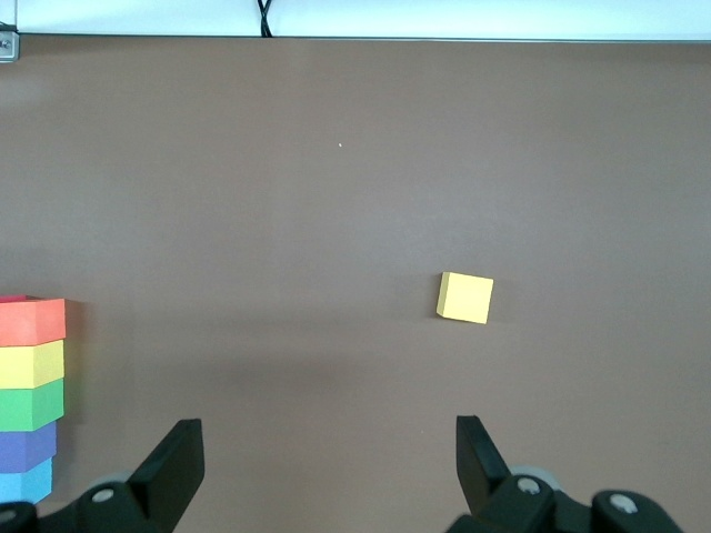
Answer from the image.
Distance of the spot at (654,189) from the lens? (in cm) 63.3
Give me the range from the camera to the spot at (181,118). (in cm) 65.7
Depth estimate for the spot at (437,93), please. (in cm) 64.3
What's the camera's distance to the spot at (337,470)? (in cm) 65.5
